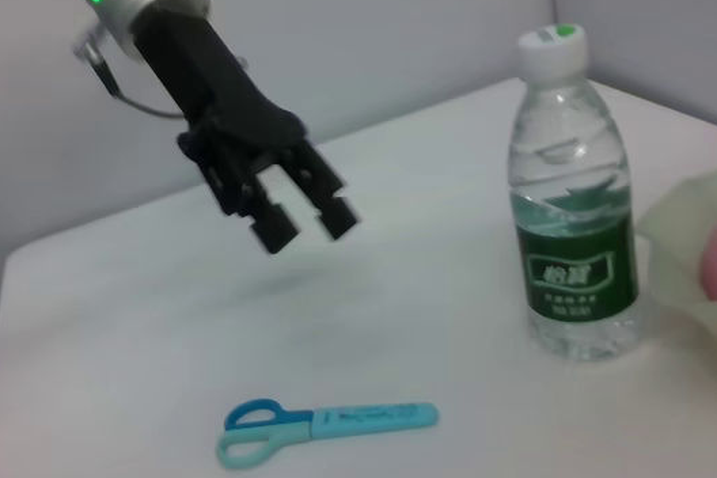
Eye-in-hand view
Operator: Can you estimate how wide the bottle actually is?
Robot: about 5.7 cm
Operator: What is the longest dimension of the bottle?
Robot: about 17.8 cm
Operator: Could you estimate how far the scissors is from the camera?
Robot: about 45.7 cm
